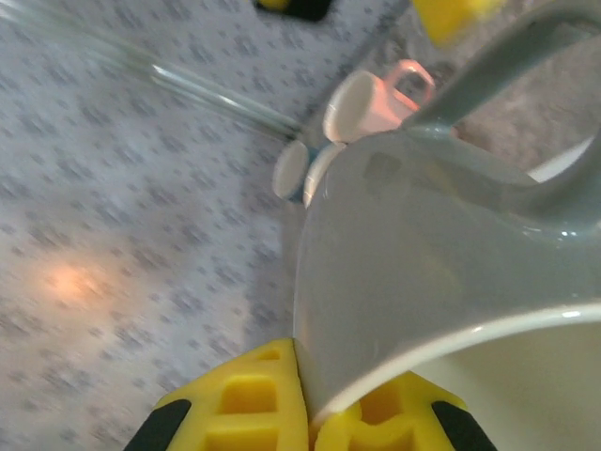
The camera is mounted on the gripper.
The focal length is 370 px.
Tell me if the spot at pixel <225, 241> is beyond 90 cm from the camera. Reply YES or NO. NO
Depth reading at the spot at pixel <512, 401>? 11.0 cm
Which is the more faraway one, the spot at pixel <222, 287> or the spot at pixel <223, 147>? the spot at pixel <223, 147>
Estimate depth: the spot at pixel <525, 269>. 5.4 cm
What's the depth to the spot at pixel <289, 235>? 68.3 cm
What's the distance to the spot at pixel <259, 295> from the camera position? 63.1 cm
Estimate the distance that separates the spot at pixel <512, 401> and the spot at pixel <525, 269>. 7.9 cm
